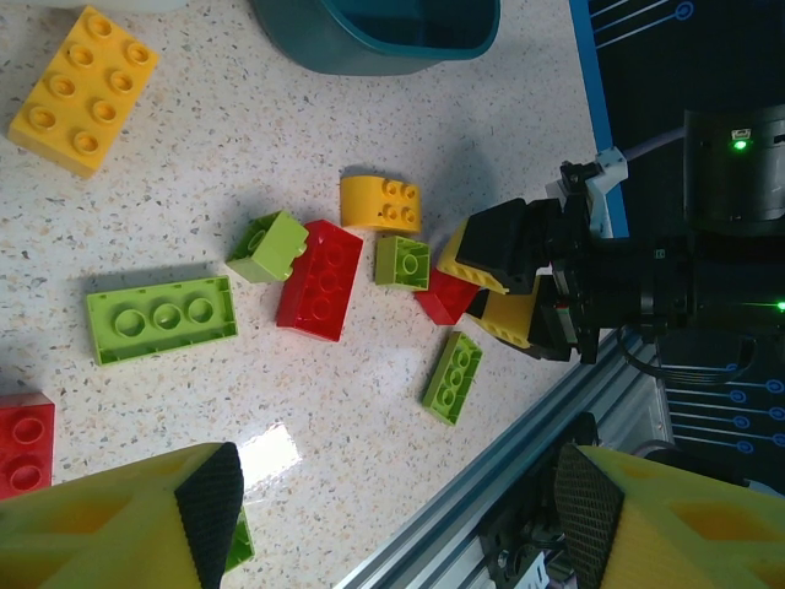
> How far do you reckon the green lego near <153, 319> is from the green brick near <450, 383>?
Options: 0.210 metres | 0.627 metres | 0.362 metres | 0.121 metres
0.210 metres
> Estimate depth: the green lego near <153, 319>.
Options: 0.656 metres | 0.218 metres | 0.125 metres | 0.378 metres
0.218 metres
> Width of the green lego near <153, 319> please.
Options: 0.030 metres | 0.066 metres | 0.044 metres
0.030 metres
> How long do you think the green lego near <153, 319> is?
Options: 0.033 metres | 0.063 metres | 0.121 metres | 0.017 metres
0.063 metres
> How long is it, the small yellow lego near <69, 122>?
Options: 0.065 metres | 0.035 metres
0.065 metres
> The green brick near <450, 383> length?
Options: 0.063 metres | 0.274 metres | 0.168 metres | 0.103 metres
0.063 metres
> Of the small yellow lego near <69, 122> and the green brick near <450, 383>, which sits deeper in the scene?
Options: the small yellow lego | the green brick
the green brick
